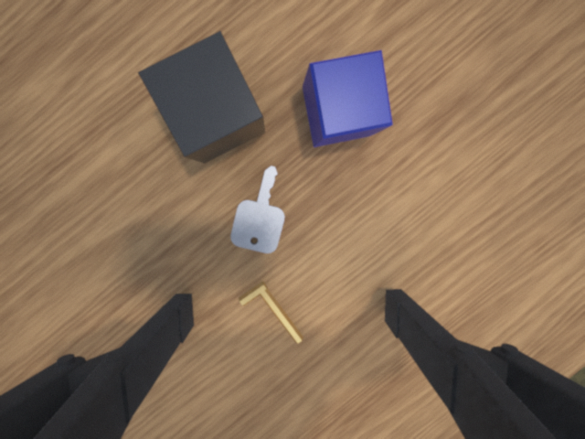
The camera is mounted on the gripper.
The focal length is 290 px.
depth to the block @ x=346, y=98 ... 12 centimeters.
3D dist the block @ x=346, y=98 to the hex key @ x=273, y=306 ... 11 centimeters.
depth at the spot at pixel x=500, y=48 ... 15 centimeters.
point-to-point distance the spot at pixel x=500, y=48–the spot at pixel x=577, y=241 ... 12 centimeters.
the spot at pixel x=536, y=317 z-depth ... 17 centimeters.
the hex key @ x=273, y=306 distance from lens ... 15 centimeters.
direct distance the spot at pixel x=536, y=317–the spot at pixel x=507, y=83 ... 13 centimeters.
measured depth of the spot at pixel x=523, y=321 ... 17 centimeters.
